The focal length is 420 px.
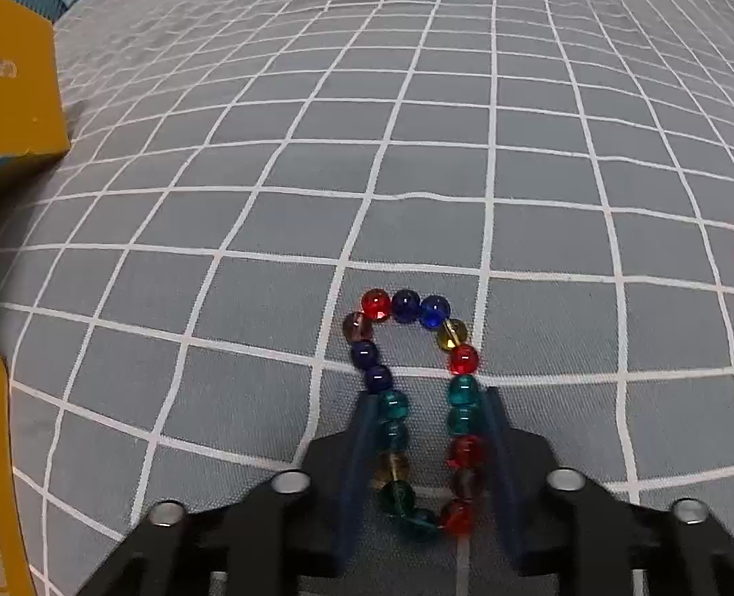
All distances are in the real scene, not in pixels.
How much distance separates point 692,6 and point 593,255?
54.3 centimetres

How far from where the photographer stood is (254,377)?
12.8 centimetres

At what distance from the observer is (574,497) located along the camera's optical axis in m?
0.064

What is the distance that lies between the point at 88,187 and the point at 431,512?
244 mm

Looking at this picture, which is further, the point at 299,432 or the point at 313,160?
the point at 313,160

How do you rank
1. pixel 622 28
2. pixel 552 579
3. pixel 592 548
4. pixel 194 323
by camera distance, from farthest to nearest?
pixel 622 28
pixel 194 323
pixel 552 579
pixel 592 548

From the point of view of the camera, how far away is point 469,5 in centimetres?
29.3

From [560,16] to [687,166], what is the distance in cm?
21.6

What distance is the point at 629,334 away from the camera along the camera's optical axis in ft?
0.389

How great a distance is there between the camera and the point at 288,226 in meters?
0.162

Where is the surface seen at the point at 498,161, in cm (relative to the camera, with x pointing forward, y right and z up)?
(17.2, 5.7, 6.1)

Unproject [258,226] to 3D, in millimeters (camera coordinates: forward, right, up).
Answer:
(164, -44, 29)

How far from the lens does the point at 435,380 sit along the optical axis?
4.74 inches

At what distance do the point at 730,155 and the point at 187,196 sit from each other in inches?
11.80

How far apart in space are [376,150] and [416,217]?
47mm

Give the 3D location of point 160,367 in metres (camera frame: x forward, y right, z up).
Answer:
(0.133, -0.073, -0.024)

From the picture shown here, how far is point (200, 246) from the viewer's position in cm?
16.2

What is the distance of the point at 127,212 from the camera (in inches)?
7.15

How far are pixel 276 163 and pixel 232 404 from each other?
0.373ft

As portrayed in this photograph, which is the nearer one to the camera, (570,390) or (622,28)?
(570,390)

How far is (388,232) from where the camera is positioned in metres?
0.155

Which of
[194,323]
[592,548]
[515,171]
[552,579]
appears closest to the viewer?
[592,548]

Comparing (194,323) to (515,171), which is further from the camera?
(515,171)
